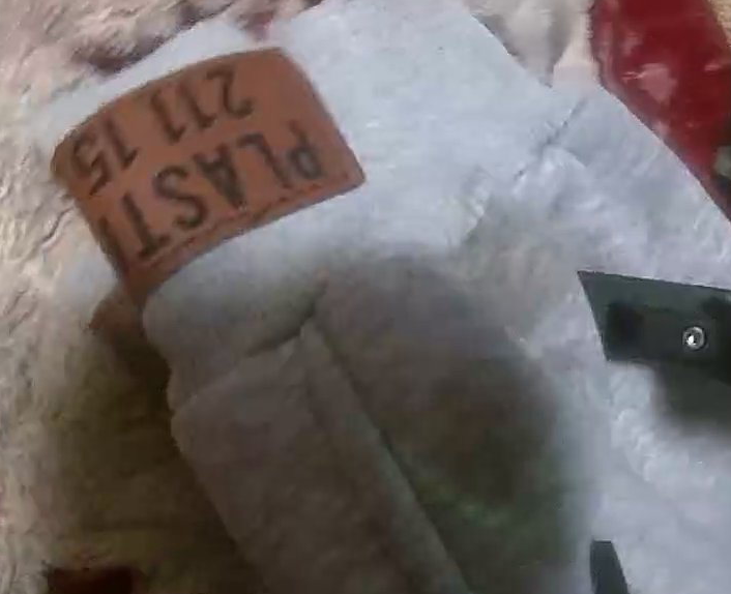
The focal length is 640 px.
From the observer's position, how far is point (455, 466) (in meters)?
0.084

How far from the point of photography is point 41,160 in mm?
114

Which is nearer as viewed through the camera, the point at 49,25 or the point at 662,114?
the point at 49,25

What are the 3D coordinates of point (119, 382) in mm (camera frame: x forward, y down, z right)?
(111, 14, -46)

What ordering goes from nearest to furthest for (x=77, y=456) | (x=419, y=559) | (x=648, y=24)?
(x=419, y=559) < (x=77, y=456) < (x=648, y=24)

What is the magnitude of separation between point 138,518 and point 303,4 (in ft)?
0.431

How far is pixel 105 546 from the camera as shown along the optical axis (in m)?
0.097

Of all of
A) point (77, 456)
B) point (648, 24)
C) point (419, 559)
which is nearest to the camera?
point (419, 559)

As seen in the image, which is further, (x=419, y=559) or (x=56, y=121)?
(x=56, y=121)

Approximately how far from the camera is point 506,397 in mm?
88

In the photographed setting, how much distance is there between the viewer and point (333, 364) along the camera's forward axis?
0.292 feet

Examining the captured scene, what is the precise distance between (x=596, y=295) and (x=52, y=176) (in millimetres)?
114

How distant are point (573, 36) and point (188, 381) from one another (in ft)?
0.840

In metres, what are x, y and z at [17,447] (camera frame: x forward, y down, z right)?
(0.096, 0.023, -0.061)

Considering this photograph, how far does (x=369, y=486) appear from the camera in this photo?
3.29 inches

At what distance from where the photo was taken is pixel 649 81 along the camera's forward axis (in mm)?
314

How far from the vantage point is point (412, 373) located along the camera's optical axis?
88 millimetres

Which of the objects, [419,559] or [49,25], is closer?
[419,559]

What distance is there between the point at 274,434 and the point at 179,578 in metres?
0.037

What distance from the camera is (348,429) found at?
0.086 m

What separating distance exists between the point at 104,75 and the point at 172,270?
60 millimetres

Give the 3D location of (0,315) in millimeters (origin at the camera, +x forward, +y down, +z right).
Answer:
(103, 1, -67)
